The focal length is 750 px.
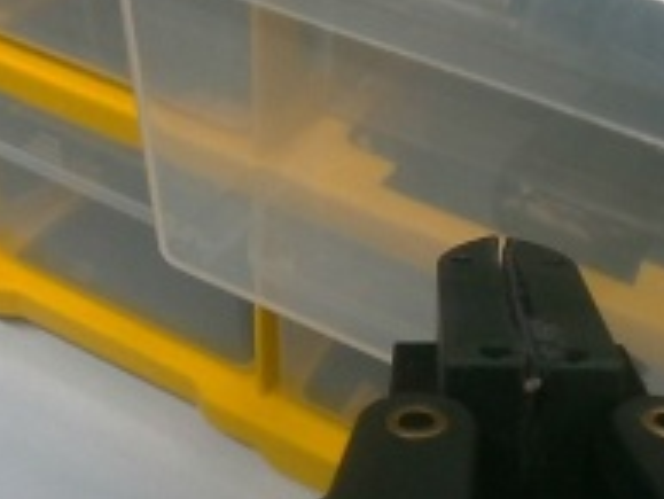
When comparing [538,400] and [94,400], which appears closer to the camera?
[538,400]

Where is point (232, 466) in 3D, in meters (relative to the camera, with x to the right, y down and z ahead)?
(-0.032, 0.072, 0.253)

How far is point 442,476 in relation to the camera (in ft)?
0.21

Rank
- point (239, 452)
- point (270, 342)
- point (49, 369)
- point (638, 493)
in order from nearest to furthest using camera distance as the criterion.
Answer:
point (638, 493)
point (270, 342)
point (239, 452)
point (49, 369)

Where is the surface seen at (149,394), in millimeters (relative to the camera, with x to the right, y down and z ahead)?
(-63, 51, 273)

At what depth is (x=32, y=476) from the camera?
249mm

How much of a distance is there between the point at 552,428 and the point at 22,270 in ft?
0.80

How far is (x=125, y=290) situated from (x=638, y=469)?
215 millimetres

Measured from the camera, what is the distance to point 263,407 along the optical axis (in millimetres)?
241

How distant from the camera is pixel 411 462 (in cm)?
6.5

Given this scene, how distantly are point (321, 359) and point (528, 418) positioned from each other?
14.7 centimetres

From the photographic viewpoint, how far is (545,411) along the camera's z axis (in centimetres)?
7.7

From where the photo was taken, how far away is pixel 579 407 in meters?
0.08

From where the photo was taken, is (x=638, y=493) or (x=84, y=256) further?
(x=84, y=256)

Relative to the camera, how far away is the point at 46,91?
0.21 meters

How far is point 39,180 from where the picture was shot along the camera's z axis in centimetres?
24.2

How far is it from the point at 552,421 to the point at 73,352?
23.9cm

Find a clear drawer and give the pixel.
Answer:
(524, 111)
